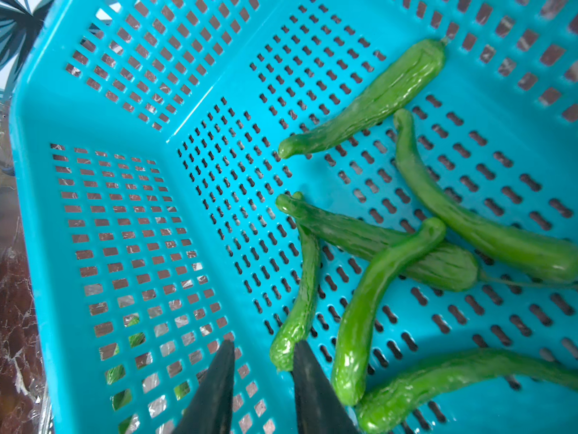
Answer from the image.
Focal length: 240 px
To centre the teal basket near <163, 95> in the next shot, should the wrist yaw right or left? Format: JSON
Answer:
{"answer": "left"}
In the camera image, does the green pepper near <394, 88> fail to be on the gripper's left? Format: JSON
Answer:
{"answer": "yes"}
